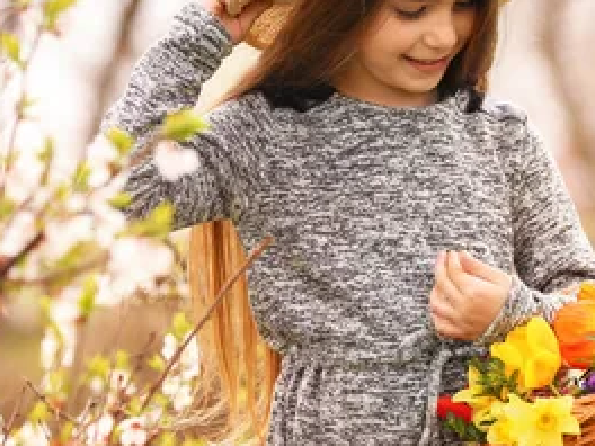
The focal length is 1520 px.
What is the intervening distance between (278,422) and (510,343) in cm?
52

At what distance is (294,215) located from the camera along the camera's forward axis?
2427 mm

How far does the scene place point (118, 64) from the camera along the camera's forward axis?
759 cm

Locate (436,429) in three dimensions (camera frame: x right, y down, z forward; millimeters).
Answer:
(207, 308, 2280)

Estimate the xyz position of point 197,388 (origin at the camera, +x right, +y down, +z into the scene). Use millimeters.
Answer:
(-177, 293, 2707)

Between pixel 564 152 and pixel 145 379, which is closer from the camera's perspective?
pixel 145 379

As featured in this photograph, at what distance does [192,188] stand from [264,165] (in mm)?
157

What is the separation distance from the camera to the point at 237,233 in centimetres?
256

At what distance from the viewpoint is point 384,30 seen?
2389 mm

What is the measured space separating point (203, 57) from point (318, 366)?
0.52m

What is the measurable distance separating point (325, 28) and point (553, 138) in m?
8.75

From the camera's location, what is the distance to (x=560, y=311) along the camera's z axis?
211cm

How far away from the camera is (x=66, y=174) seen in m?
1.42

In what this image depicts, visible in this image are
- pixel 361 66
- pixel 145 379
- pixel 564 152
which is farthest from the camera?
pixel 564 152

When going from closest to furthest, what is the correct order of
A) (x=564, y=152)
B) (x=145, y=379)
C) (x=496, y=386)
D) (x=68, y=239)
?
(x=68, y=239)
(x=496, y=386)
(x=145, y=379)
(x=564, y=152)

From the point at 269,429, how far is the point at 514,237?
0.54 metres

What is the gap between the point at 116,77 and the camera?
759 centimetres

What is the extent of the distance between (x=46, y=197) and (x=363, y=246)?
1.04 meters

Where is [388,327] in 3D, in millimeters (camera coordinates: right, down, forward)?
(140, 161, 2342)

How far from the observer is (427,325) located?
92.2 inches

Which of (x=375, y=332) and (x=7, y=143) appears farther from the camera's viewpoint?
(x=375, y=332)

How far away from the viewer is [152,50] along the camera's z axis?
7.86ft
